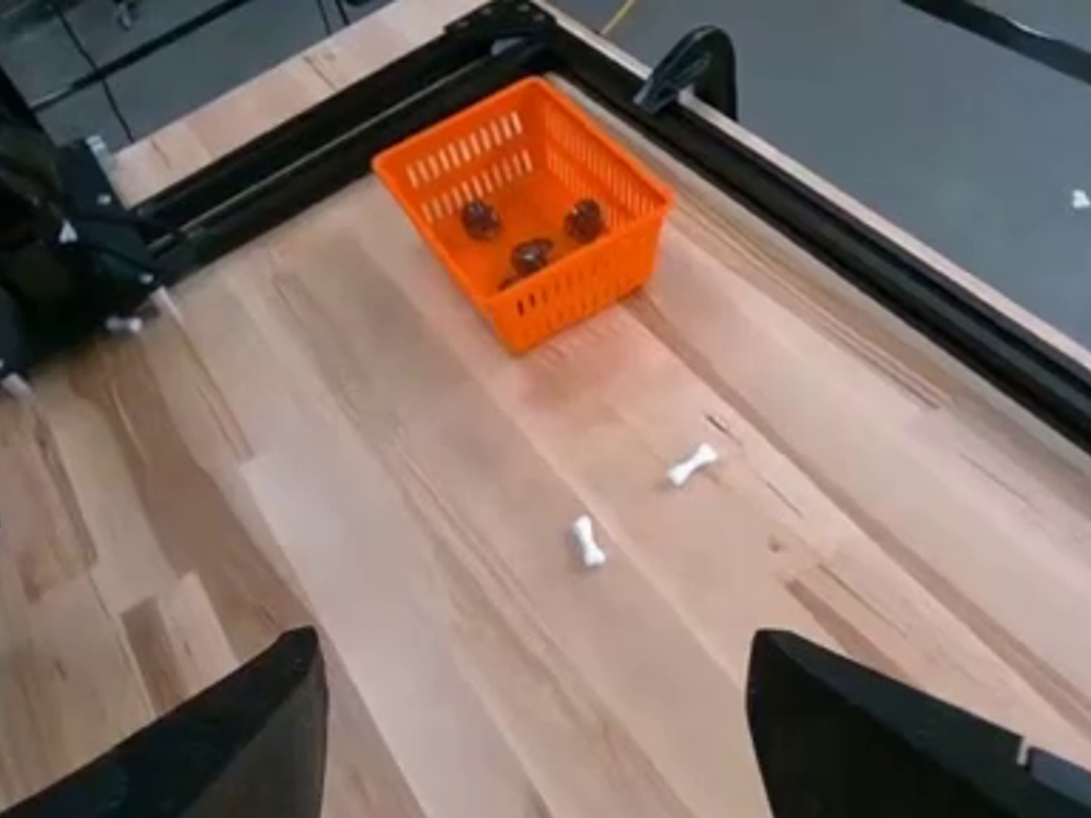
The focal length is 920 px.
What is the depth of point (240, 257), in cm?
60.4
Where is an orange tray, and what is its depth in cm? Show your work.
Location: (515, 154)
Endpoints: (448, 266), (612, 143)
Size in the image = sqrt((612 - 448)^2 + (266 - 143)^2) = 205 px
Real size ≈ 11.5 cm
Distance = focal length * real size / size in the image = 920 * 11.5 / 205 = 51.6 cm
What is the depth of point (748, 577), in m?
0.397
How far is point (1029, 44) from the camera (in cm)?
179.1
